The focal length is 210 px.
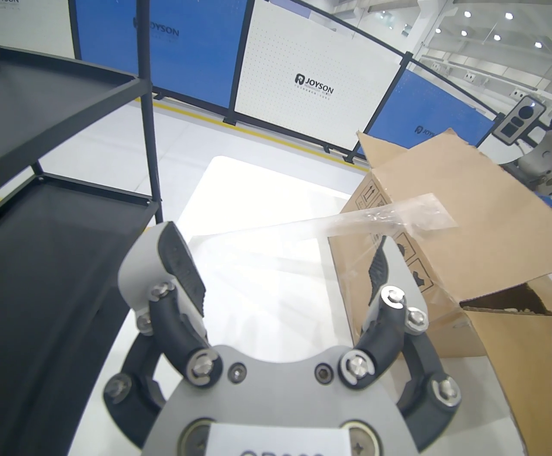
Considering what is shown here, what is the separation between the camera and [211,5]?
5.110ft

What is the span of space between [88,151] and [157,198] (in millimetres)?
1127

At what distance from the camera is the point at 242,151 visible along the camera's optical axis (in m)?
1.896

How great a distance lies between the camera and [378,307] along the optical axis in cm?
8.2

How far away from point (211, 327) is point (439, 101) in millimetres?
2979

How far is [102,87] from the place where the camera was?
0.373 metres

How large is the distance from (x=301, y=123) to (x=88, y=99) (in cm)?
225.0

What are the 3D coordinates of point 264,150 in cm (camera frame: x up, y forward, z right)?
(77.2, 204.6, -17.3)

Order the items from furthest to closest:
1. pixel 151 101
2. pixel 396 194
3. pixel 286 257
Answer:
pixel 151 101 → pixel 286 257 → pixel 396 194

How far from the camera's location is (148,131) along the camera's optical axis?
49.7 centimetres

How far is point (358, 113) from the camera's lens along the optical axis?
7.231ft

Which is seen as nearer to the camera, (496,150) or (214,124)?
(214,124)

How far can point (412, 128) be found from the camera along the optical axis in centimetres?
231.5

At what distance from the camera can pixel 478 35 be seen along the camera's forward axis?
2742 mm

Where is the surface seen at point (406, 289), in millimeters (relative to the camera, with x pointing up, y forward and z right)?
(-27, 89, 54)

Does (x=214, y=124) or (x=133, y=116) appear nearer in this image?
(x=133, y=116)

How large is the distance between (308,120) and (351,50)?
2.335 ft
